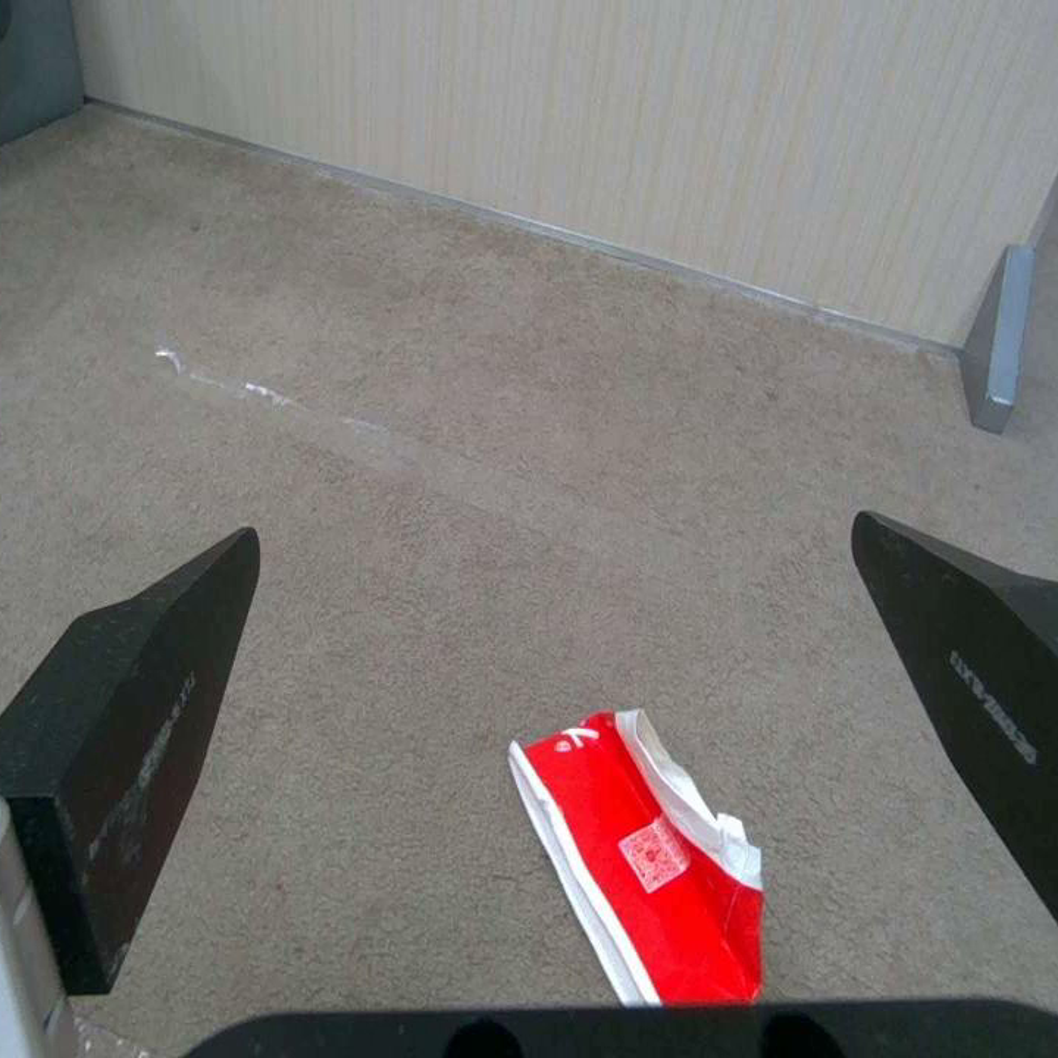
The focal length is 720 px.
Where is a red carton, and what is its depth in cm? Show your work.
Pixel: (650, 869)
Edges: (570, 900), (738, 821)
Apparent span = √((738 − 570)² + (900 − 821)²) = 186 px
Physical span ≈ 9.8 cm
Depth = focal length × physical span / apparent span = 720 × 9.8 / 186 = 37.9 cm
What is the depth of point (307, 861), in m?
0.403
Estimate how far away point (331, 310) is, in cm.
78.0
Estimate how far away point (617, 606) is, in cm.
55.8
